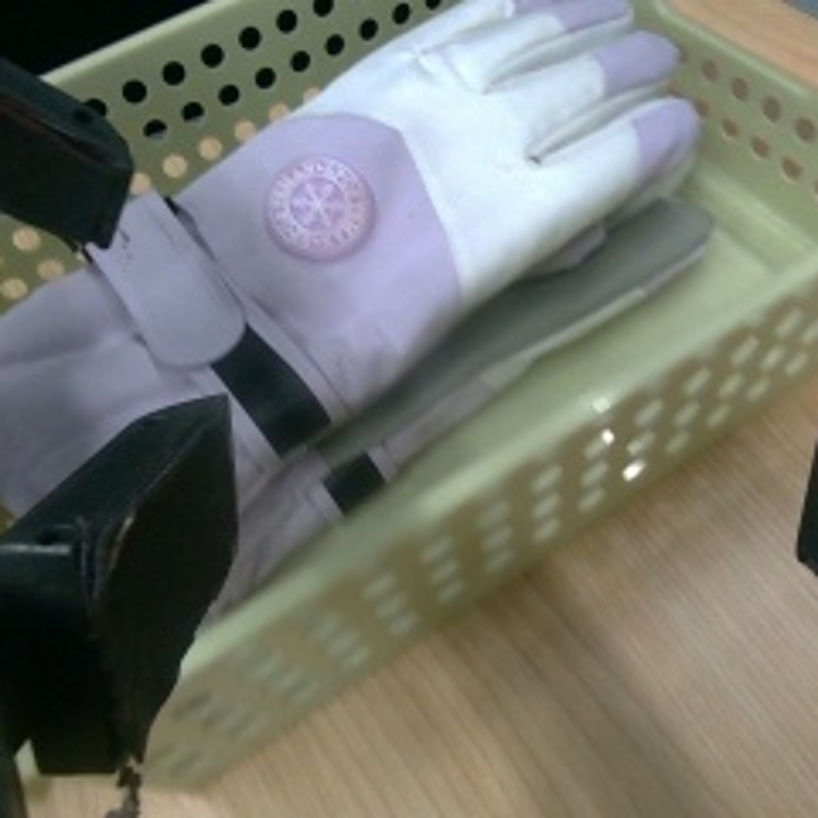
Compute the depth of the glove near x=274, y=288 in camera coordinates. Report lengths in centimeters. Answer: I'd estimate 20.1 centimetres.
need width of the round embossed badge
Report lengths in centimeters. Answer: Something like 3.0 centimetres.
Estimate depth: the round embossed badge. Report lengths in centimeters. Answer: It's roughly 20.7 centimetres from the lens.
